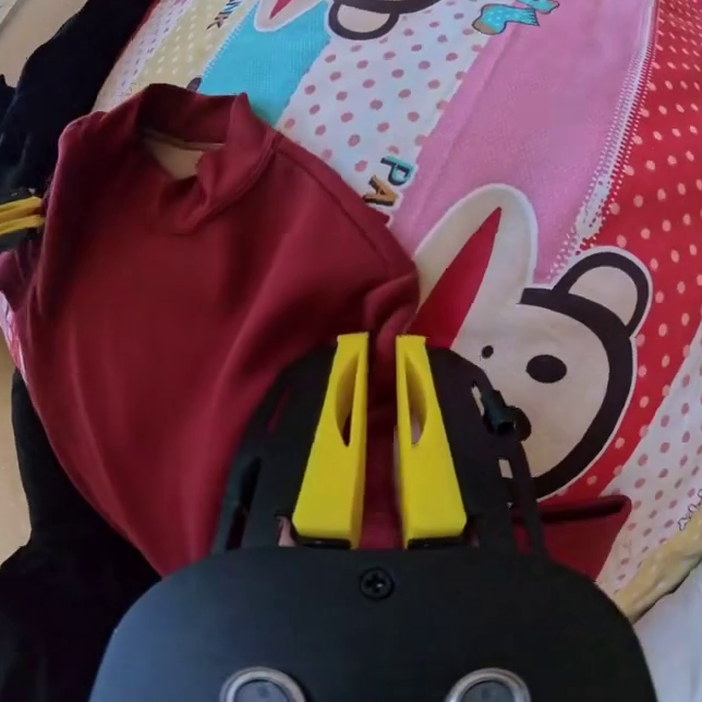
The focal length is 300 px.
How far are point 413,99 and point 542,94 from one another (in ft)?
0.277

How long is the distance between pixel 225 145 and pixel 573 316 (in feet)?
0.816

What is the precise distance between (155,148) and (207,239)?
12.2 centimetres

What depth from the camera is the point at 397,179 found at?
16.3 cm

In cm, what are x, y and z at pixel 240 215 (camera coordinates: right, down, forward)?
(-7.2, -8.6, 17.8)

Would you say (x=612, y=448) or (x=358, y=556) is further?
(x=612, y=448)

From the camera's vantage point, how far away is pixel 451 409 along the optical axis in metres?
0.084

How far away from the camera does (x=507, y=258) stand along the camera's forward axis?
0.150 m

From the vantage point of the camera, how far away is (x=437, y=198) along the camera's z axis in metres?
0.158

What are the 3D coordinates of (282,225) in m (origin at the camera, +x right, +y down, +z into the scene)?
(-0.042, -0.075, 0.174)

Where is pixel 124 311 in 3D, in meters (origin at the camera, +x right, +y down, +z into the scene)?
(-0.179, -0.030, 0.204)

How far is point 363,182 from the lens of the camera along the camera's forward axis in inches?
6.68

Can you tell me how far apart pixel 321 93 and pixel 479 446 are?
0.232 m

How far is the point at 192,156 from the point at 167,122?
0.166 ft

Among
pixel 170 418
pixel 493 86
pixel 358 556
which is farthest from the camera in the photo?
pixel 170 418

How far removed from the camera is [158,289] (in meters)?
0.197

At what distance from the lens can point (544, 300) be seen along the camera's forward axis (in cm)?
14.6

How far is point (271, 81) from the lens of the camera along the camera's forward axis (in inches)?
6.86

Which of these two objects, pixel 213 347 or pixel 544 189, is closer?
pixel 544 189

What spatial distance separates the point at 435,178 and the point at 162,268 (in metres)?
0.193

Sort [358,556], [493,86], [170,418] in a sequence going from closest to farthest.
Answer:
[358,556], [493,86], [170,418]

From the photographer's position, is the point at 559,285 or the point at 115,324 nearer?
the point at 559,285

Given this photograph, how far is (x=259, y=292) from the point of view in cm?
17.9
